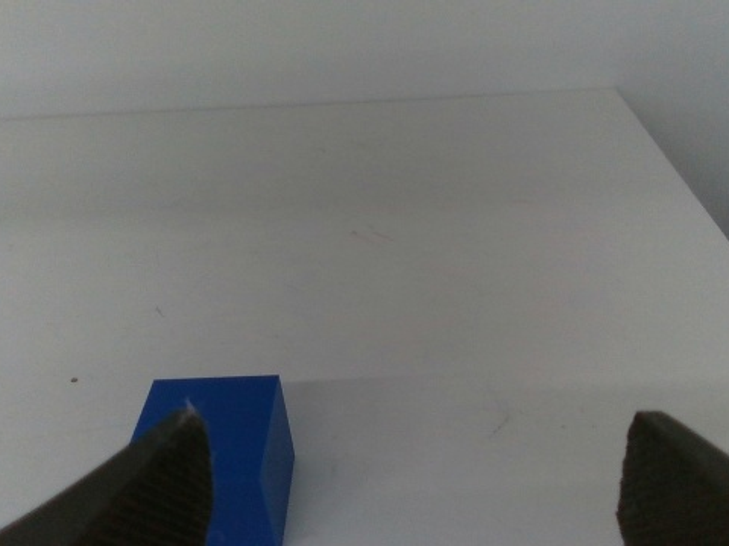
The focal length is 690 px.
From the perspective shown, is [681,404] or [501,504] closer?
[501,504]

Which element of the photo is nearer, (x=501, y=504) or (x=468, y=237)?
(x=501, y=504)

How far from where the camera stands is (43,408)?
13.86 inches

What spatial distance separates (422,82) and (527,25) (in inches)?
3.98

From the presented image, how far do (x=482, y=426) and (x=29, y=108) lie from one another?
523 millimetres

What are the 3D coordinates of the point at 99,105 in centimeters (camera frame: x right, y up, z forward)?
(-24.0, 15.2, 63.1)

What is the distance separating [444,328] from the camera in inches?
14.93

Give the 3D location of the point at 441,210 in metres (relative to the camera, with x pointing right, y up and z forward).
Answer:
(0.053, 0.044, 0.473)

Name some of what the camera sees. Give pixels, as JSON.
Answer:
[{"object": "blue cube", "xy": [219, 455]}]

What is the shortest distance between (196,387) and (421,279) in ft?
0.57

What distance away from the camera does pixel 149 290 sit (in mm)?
422

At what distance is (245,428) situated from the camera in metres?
0.26

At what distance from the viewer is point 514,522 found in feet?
0.93

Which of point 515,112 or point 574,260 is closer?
point 574,260

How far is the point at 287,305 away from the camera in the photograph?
403 mm

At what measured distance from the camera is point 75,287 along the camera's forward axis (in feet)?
1.40

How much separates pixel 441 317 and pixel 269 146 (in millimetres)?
251

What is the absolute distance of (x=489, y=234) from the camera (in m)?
0.45
